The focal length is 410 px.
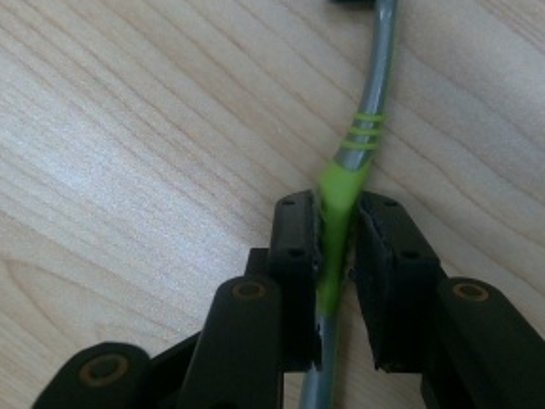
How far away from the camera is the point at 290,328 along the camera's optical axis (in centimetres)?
7.7

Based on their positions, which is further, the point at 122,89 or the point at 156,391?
the point at 122,89

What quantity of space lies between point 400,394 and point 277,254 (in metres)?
0.071

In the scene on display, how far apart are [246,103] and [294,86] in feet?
0.043

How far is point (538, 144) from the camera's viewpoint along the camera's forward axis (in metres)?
0.105

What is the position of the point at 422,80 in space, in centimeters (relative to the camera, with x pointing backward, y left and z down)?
(-10.5, -3.9, -3.2)

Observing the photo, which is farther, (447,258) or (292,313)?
(447,258)

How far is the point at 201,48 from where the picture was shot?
4.25 inches

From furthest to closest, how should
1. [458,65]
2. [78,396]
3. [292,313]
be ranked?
[458,65]
[292,313]
[78,396]

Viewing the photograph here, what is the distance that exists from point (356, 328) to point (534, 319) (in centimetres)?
5.3

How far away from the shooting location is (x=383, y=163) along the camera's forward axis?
0.356 feet

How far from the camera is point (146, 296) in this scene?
0.117 metres

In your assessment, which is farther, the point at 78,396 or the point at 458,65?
the point at 458,65

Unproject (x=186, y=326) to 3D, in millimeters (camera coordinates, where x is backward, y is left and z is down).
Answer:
(-117, 24, 34)

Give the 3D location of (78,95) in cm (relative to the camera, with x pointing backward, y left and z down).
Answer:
(-11.1, 5.1, -2.9)

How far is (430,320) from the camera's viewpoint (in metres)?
0.072

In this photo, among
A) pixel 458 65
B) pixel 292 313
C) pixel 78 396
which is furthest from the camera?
pixel 458 65

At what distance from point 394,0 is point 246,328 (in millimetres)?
85

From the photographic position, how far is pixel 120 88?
0.111 metres

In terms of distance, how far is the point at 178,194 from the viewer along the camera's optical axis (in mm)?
113

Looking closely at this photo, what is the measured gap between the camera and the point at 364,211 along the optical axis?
0.088 metres

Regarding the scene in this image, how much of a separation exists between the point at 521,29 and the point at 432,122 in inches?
1.27
